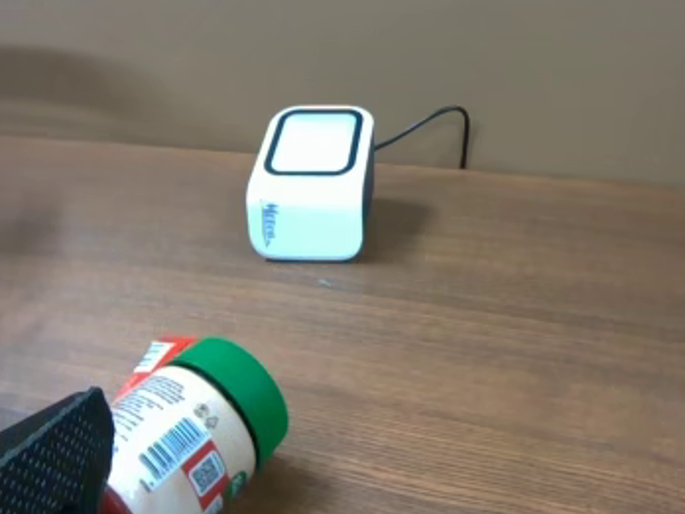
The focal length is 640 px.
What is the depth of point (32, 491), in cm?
7.6
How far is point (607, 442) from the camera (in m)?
0.33
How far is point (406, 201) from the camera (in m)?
0.59
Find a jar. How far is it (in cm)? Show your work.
Location: (199, 418)
Edges: (121, 396), (226, 501)
Apparent size = √((226 − 121)² + (501 − 396)²) = 148 px
Real size ≈ 6.2 cm
Distance from the camera = focal length × real size / apparent size = 640 × 6.2 / 148 = 26.8 cm
